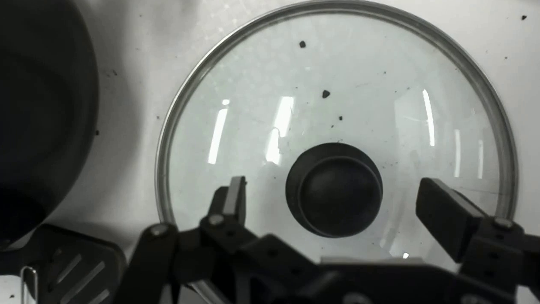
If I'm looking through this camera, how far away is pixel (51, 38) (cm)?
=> approx. 18.0 cm
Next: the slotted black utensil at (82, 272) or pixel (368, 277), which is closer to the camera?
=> pixel (368, 277)
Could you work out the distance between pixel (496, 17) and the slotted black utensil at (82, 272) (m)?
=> approx. 0.335 m
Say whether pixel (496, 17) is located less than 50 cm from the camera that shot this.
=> yes
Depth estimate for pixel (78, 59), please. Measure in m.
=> approx. 0.204 m
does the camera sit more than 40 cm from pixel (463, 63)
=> no
